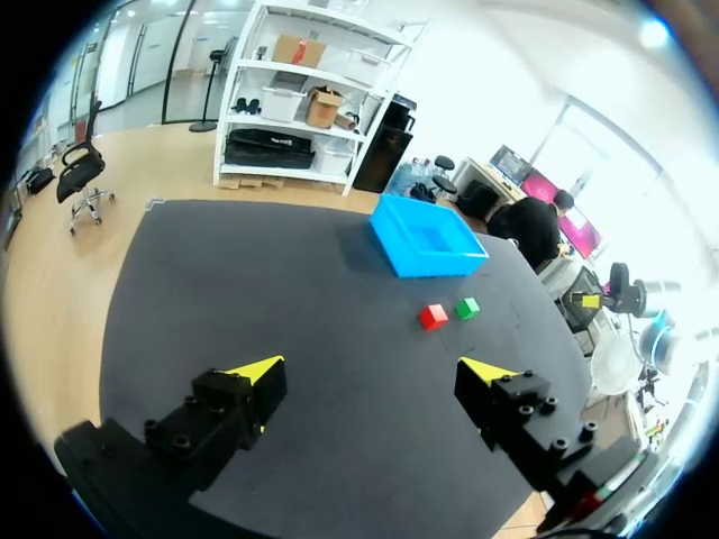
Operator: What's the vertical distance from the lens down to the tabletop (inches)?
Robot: The camera is at 10.2 in.
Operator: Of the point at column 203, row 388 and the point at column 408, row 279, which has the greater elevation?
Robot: The point at column 203, row 388 is higher.
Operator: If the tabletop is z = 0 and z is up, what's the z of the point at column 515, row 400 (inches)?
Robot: It's 8.4 in up.
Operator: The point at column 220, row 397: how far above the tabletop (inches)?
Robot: It's 6.7 in up.
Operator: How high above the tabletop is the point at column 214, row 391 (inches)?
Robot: It's 6.7 in up.
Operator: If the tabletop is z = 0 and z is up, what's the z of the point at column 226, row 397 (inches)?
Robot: It's 6.8 in up.
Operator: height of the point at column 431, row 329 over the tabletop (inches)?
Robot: Its height is 0.0 in.
